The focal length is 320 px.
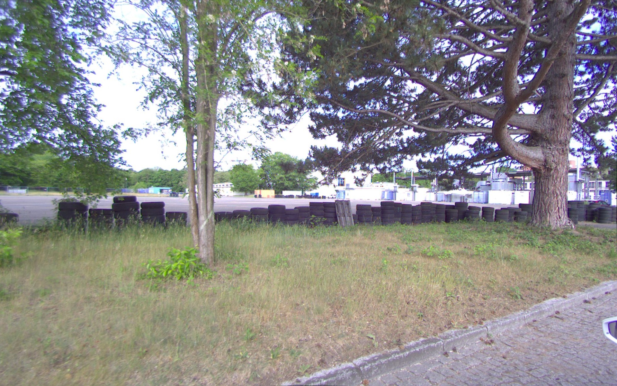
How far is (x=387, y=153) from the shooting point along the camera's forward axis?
42.6 feet

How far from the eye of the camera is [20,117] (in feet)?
17.3

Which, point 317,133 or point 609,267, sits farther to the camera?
point 317,133

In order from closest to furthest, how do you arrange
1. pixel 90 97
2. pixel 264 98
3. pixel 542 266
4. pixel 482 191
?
pixel 264 98 < pixel 542 266 < pixel 90 97 < pixel 482 191

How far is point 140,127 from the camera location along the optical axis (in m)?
5.95

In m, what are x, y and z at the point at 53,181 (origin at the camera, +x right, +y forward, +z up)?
(-5.94, 7.29, 0.30)

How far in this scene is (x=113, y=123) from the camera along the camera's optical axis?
767cm

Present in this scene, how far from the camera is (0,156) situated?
17.4ft

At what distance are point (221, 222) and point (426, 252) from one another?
5.02 m

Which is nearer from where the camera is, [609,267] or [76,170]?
[609,267]

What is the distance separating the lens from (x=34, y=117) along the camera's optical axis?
5691mm

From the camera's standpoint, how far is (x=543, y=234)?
31.0 feet

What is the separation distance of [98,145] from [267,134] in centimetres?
477

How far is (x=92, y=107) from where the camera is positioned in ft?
26.4

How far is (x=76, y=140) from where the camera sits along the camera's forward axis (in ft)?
24.0

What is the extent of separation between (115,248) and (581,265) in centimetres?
876

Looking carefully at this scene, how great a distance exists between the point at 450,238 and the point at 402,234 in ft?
4.88

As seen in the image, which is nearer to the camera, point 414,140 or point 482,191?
point 414,140

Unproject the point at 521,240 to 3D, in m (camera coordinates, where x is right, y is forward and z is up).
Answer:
(5.76, 8.66, -1.19)

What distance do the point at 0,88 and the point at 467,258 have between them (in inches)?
343

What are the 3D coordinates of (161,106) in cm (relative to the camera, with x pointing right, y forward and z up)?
(-276, 586, 158)

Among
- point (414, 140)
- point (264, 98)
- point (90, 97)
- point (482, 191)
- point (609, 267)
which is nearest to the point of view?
point (264, 98)

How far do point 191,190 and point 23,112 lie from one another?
3372mm
